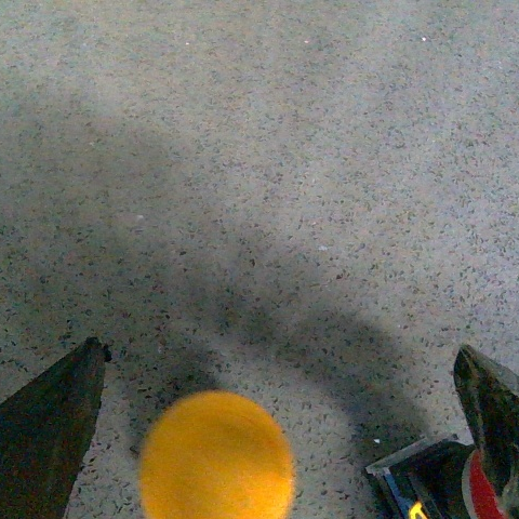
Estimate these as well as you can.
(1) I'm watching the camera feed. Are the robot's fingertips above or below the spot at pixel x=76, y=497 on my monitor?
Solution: Above
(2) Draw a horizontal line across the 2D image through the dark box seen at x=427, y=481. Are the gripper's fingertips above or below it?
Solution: Above
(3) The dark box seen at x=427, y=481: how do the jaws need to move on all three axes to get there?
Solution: Right 2.1 inches; down 2.5 inches; forward 0.3 inches
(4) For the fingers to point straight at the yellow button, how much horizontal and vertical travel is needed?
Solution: Left 0.5 inches; down 0.8 inches
